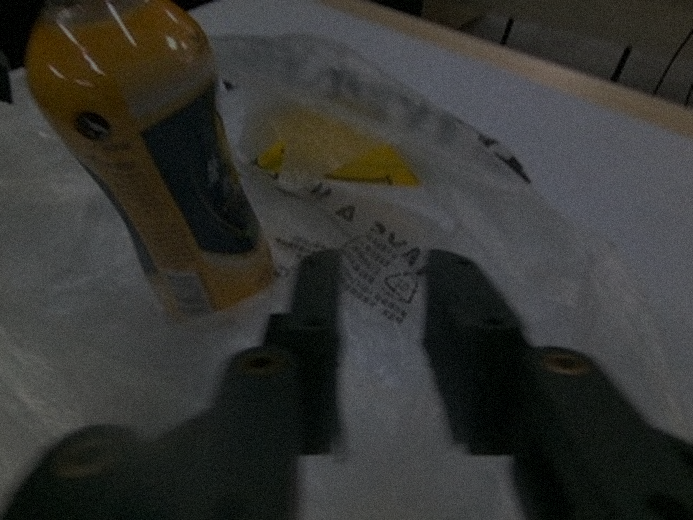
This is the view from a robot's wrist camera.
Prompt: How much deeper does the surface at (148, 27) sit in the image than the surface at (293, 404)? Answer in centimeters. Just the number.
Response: 7.7

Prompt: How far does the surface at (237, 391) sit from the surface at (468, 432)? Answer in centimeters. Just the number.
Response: 3.9

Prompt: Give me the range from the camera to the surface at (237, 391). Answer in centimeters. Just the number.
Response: 6.5

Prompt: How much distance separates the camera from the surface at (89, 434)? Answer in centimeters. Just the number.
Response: 6.4

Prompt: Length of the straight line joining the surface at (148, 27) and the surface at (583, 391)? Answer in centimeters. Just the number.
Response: 14.6

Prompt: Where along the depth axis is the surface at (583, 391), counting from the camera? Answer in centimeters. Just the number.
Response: 6.2

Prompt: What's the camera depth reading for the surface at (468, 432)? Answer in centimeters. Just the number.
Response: 7.8

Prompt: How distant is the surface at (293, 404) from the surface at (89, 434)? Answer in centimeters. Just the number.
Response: 2.9

